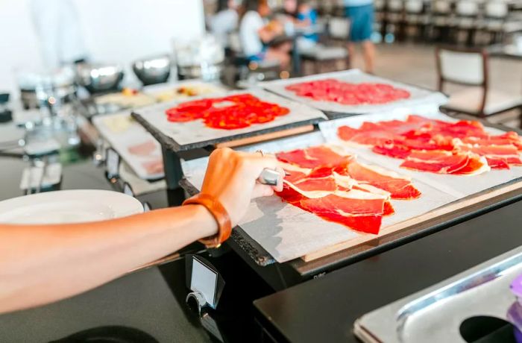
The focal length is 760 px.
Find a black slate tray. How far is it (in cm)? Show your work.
Pixel: (203, 144)
Edge pixels: (153, 136), (324, 120)
Apparent span = sqrt((324 - 153)^2 + (136 - 120)^2) = 172 px
Real span ≈ 30.0 cm
Distance = focal length * real span / apparent span = 760 * 30.0 / 172 = 132.6 cm
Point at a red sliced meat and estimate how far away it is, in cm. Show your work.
Pixel: (227, 112)
Edge pixels: (165, 112), (288, 110)
Apparent span = sqrt((288 - 165)^2 + (112 - 110)^2) = 123 px
Real span ≈ 24.3 cm
Distance = focal length * real span / apparent span = 760 * 24.3 / 123 = 150.1 cm
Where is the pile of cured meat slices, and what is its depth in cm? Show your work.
Pixel: (341, 187)
Edge pixels: (277, 157), (419, 196)
Apparent span = sqrt((419 - 277)^2 + (196 - 157)^2) = 147 px
Real span ≈ 23.3 cm
Distance = focal length * real span / apparent span = 760 * 23.3 / 147 = 120.5 cm
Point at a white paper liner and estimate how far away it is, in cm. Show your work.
Pixel: (303, 224)
Edge pixels: (186, 177), (455, 199)
Apparent span = sqrt((455 - 186)^2 + (199 - 177)^2) = 270 px
Real span ≈ 39.4 cm
Distance = focal length * real span / apparent span = 760 * 39.4 / 270 = 110.9 cm
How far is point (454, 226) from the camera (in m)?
1.091
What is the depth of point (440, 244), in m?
1.048
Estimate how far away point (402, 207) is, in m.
1.128
